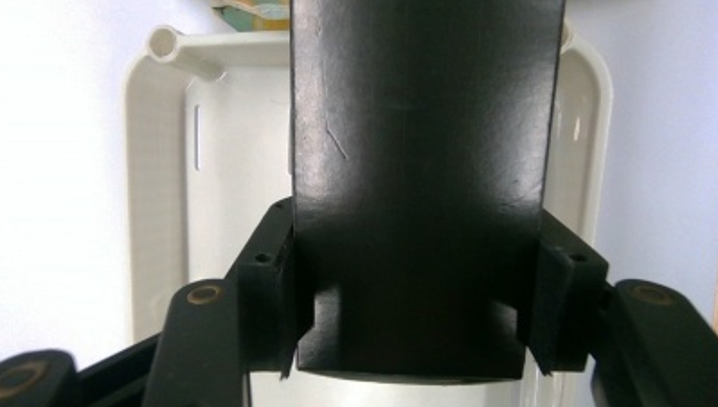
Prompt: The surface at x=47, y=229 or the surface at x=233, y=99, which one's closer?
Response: The surface at x=233, y=99

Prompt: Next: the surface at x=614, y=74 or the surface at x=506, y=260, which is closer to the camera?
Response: The surface at x=506, y=260

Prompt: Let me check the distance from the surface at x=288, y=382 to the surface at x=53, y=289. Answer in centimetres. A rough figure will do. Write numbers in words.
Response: Sixteen centimetres

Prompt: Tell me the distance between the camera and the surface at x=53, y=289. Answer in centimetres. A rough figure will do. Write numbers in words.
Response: Twenty-four centimetres

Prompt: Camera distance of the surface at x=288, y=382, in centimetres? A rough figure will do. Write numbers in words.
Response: Twenty-two centimetres

